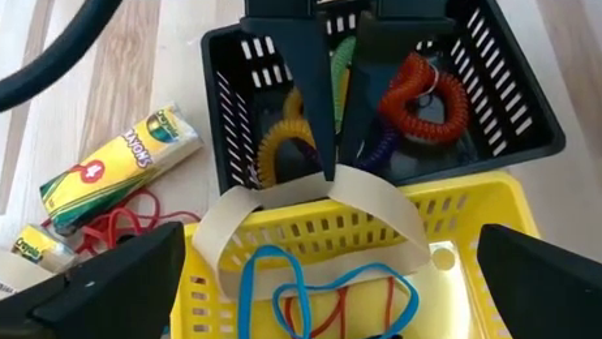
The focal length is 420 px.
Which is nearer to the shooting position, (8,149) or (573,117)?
(573,117)

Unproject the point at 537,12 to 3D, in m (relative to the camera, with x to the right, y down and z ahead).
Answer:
(0.155, -0.103, 0.277)

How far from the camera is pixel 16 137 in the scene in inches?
11.21

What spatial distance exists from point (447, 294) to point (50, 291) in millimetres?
195

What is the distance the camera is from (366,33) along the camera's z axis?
5.83 inches

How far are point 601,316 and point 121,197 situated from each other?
23.8 cm

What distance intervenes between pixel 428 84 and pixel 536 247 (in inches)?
6.84

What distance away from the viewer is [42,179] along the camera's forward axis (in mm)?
270

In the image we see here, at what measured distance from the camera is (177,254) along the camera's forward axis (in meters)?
0.10

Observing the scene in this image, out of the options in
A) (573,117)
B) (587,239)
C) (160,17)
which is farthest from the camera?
(160,17)

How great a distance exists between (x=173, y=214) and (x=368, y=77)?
146 mm

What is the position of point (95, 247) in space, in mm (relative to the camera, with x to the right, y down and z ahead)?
(-120, 45, 244)

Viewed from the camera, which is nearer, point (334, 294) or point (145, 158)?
point (334, 294)

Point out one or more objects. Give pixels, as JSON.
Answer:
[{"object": "black mesh tray", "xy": [516, 74]}]

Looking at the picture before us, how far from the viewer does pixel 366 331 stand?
214mm

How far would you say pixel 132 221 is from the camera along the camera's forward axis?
241 millimetres

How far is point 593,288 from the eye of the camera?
0.236 feet

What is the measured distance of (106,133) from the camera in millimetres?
278
